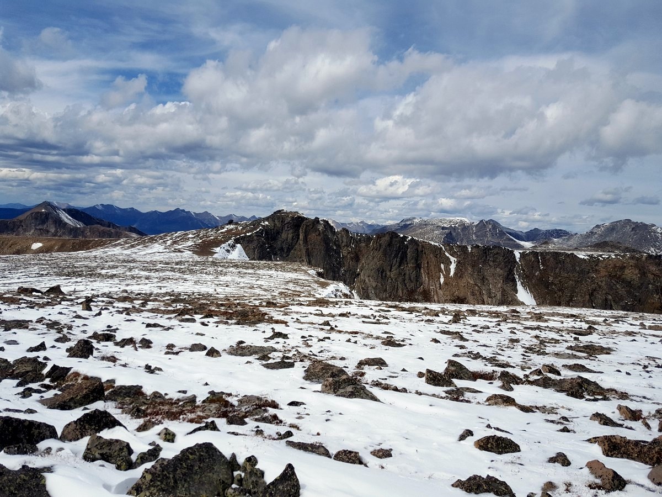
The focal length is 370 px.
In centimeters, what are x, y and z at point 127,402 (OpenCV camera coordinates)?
(-526, 398, 958)

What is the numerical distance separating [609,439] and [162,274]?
157ft

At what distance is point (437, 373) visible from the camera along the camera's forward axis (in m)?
13.0

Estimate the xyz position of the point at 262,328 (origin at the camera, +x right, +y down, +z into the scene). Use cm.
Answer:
(-372, 435, 2005)

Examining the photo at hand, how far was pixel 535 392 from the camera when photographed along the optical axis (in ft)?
40.7

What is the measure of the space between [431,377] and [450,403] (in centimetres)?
183

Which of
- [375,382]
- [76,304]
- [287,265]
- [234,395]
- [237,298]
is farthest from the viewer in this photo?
[287,265]

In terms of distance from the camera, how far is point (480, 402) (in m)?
11.4

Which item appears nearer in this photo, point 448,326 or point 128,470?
point 128,470

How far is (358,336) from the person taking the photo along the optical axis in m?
20.2

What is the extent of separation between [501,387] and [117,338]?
51.8 feet

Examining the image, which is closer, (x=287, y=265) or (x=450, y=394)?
(x=450, y=394)

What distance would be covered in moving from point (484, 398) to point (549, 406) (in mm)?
1837

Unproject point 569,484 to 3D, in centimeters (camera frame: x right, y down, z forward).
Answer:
(441, 435, 683)

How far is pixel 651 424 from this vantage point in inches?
394

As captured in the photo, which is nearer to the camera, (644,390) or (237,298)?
(644,390)

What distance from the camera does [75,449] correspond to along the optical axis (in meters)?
6.79

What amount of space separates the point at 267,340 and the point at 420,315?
16.3 m

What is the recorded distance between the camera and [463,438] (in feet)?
28.3

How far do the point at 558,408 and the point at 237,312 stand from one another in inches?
750

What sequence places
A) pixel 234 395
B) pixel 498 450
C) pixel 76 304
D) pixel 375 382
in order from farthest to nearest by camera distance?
pixel 76 304 → pixel 375 382 → pixel 234 395 → pixel 498 450

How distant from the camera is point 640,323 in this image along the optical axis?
30469mm

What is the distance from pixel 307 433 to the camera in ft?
27.9
